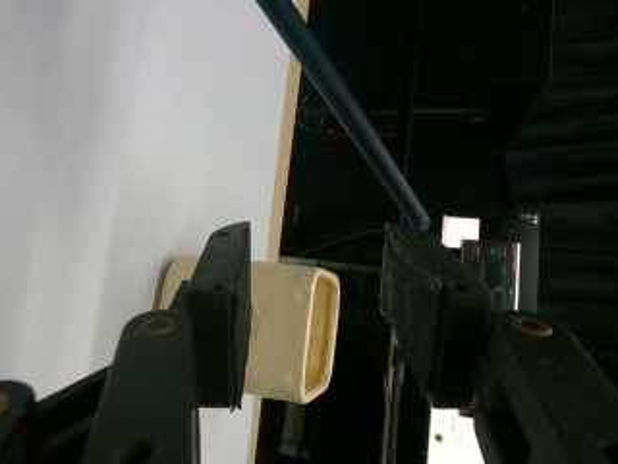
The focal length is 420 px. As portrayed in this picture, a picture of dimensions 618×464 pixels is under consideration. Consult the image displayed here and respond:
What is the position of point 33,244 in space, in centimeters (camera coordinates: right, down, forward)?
(-12.8, 0.6, 18.6)

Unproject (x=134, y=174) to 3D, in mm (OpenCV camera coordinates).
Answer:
(-107, -35, 250)

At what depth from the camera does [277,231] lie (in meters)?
0.557

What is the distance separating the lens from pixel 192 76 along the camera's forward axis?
30.4 centimetres

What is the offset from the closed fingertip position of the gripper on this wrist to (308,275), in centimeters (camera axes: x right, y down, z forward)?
(-0.2, 2.0, 14.1)

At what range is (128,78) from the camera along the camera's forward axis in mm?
240

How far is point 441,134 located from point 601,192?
68.2 cm

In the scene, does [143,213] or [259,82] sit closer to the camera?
[143,213]

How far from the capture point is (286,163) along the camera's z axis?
0.585m

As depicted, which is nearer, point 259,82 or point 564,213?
point 259,82

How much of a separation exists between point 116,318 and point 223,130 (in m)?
0.182

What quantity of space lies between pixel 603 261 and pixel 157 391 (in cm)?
207.1

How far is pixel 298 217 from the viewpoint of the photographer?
2.197 metres

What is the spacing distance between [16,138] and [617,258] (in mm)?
2068

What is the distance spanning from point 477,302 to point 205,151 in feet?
0.954

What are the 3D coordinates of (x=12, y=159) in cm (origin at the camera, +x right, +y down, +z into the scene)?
(-12.9, -3.2, 17.3)

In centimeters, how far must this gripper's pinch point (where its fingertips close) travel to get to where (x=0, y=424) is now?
7.8

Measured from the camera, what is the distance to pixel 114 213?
0.776 feet

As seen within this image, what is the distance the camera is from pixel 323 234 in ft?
6.890

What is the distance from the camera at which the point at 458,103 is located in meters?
1.987

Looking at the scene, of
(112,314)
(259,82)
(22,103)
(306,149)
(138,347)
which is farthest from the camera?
(306,149)

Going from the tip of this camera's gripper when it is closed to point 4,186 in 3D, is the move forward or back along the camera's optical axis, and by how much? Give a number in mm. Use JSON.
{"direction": "forward", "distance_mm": 58}

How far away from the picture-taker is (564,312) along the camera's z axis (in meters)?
1.758

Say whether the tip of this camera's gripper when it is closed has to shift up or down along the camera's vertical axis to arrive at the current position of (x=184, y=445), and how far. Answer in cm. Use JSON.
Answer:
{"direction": "down", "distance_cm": 1.7}

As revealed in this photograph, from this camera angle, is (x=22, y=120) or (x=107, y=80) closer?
(x=22, y=120)

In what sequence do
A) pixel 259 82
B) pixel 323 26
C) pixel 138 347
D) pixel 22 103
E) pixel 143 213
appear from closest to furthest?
pixel 138 347, pixel 22 103, pixel 143 213, pixel 259 82, pixel 323 26

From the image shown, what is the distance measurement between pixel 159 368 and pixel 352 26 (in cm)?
168.1
